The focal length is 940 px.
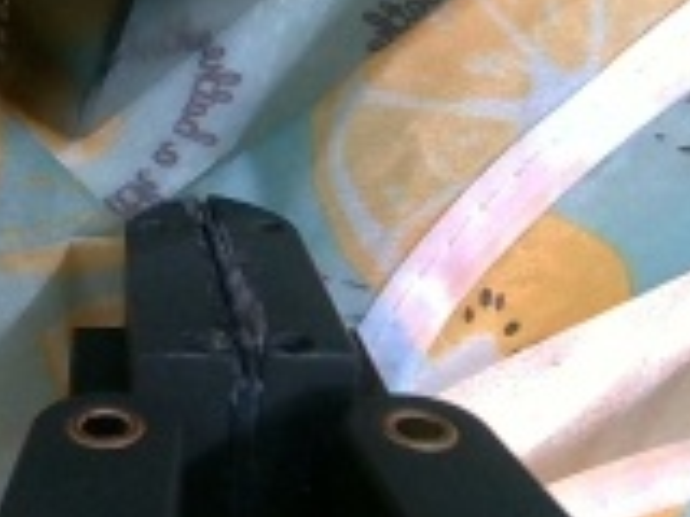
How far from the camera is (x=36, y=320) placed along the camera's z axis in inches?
3.80

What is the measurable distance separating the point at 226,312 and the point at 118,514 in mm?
24

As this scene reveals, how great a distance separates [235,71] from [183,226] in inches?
1.32

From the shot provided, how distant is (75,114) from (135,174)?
0.016 m

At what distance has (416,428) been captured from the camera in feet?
0.252

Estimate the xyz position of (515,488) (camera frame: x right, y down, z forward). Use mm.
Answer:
(11, 16, 70)

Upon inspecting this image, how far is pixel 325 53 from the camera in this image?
0.123m

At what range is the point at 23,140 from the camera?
4.18 inches

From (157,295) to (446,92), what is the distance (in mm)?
57

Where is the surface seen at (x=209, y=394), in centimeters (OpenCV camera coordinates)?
(-1.1, 1.1, 7.5)

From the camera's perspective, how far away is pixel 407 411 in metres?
0.078

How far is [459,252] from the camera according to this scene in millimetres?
121

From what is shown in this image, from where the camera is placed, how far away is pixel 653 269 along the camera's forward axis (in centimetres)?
13.0

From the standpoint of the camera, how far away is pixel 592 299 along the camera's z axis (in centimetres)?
12.7

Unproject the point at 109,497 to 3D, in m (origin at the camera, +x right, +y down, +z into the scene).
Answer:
(-0.016, 0.016, 0.062)

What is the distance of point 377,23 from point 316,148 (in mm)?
20

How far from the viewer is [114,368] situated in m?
0.080
